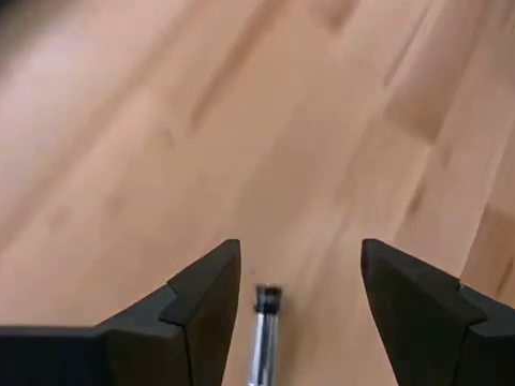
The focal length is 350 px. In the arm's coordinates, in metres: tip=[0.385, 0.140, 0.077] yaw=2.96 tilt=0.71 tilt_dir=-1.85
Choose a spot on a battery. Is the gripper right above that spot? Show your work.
Battery: pixel (264, 332)
Going straight down, the gripper lands at: (281, 285)
Gap right in the image ≈ -0.009 m
Gap up in the image ≈ -0.024 m
Image right, in the arm's axes = (cos(yaw), sin(yaw)) = (cos(2.96), sin(2.96)) = (-0.984, 0.181)
Image up, in the arm's axes = (-sin(yaw), cos(yaw)) = (-0.181, -0.984)
Move = gap right × image right + gap up × image up = -0.009 × (-0.984, 0.181) + (-0.024) × (-0.181, -0.984) = (0.013, 0.022) m
New position = tip + move = (0.385, 0.140) + (0.013, 0.022) = (0.398, 0.162) m
Length of the move = √(0.013² + 0.022²) = 0.026 m
Lined up (within 0.02 m)? 0.026 ≥ 0.02, so no
